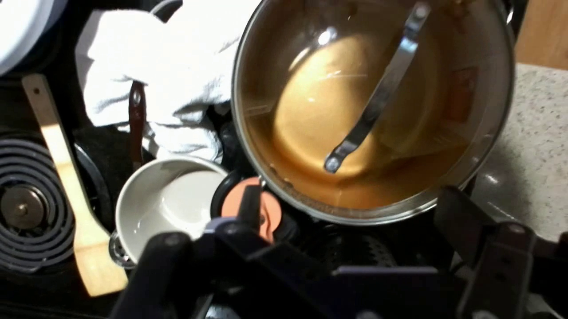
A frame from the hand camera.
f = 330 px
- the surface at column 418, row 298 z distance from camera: 9 centimeters
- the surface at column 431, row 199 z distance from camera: 26 centimeters
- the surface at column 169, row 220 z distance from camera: 44 centimeters
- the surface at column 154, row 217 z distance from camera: 43 centimeters
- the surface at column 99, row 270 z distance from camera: 45 centimeters
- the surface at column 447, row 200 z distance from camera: 15 centimeters
